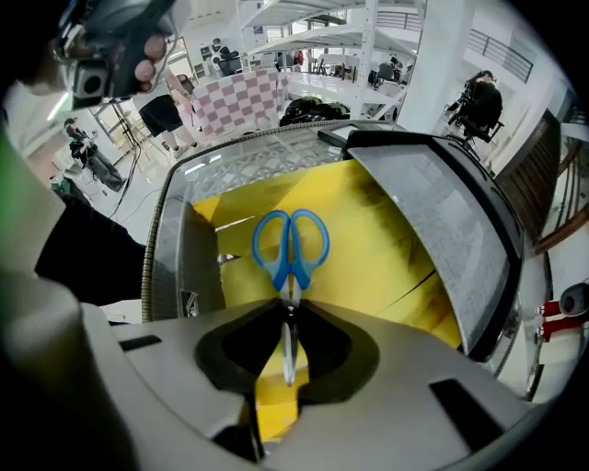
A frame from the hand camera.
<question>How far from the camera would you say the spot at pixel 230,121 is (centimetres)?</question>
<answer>85.7 cm</answer>
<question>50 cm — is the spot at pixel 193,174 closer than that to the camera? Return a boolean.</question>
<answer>true</answer>
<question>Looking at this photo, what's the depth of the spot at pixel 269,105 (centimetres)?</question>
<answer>86.7 cm</answer>
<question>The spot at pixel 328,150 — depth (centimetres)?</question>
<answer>23.8 cm</answer>
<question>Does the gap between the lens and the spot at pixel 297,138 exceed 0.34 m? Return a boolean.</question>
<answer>false</answer>
